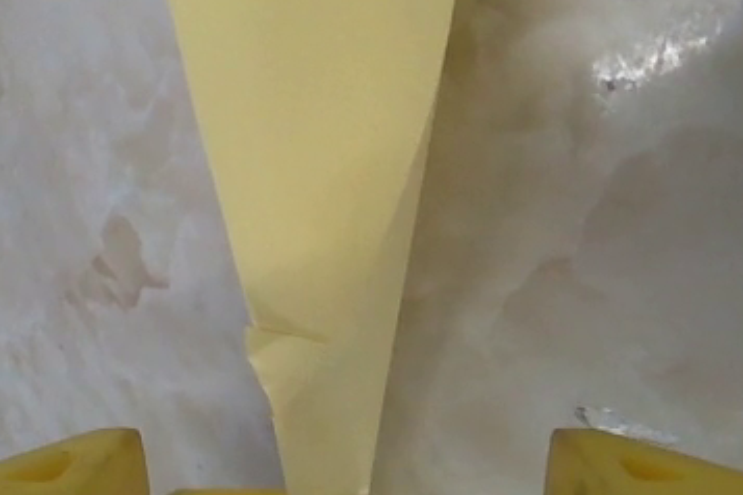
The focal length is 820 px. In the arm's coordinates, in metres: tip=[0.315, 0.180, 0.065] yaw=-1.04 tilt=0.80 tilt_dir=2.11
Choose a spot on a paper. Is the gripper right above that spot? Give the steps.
Paper: pixel (321, 111)
Where the gripper would land: (598, 274)
Offset right in the picture ≈ -0.057 m
Offset up in the picture ≈ 0.011 m
Picture right, in the arm's axes = (cos(yaw), sin(yaw)) = (cos(-1.04), sin(-1.04)) = (0.506, -0.862)
Picture up, in the arm's axes = (-sin(yaw), cos(yaw)) = (0.862, 0.506)
Move = offset right × picture right + offset up × picture up = -0.057 × (0.506, -0.862) + 0.011 × (0.862, 0.506) = (-0.019, 0.055) m
New position = tip + move = (0.315, 0.180) + (-0.019, 0.055) = (0.296, 0.235) m
Distance to move = √((-0.019)² + 0.055²) = 0.058 m
Lined up (within 0.02 m)? 0.058 ≥ 0.02, so no
